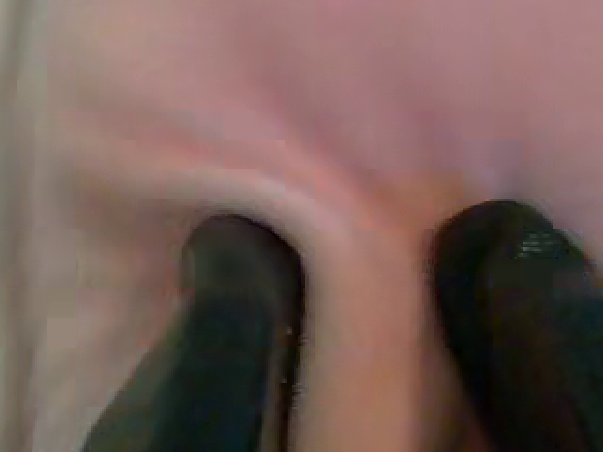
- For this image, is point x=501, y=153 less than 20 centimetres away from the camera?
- Yes
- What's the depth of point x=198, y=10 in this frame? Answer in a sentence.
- In camera coordinates, point x=198, y=10 has a depth of 11.2 centimetres.
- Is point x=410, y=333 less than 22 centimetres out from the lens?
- Yes
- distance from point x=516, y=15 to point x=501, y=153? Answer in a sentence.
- Point x=501, y=153 lies at a distance from point x=516, y=15 of about 2.1 centimetres.
